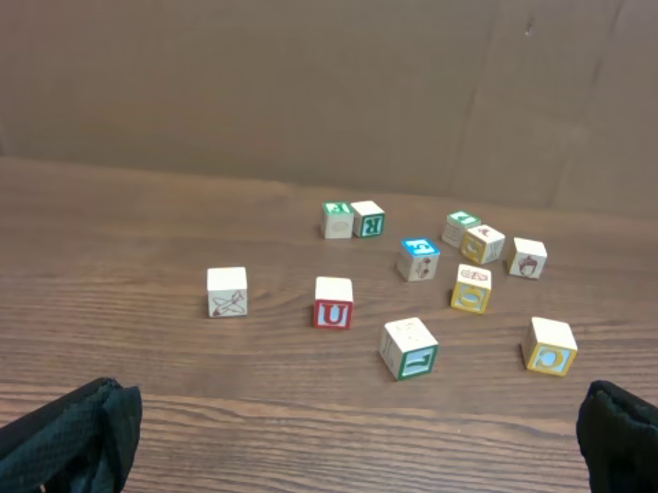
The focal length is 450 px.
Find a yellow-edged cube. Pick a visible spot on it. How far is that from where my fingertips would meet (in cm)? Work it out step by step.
Where the fingertips would meet: at (340, 405), depth ~ 9.5 cm
Yellow-edged cube: at (549, 347), depth ~ 32.9 cm
Ahead = object depth - fingertip depth = 32.9 - 9.5 = 23.4 cm
Right of the fingertips ~ 15.3 cm
Down from the fingertips ~ 4.0 cm
Total distance = sqrt(ahead**2 + right**2 + down**2) = sqrt(23.4**2 + 15.3**2 + 4.0**2) = 28.2 cm
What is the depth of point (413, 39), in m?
0.53
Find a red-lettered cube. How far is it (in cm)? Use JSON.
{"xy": [332, 301], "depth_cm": 34.7}
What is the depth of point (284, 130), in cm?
59.7
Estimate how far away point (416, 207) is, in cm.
58.4
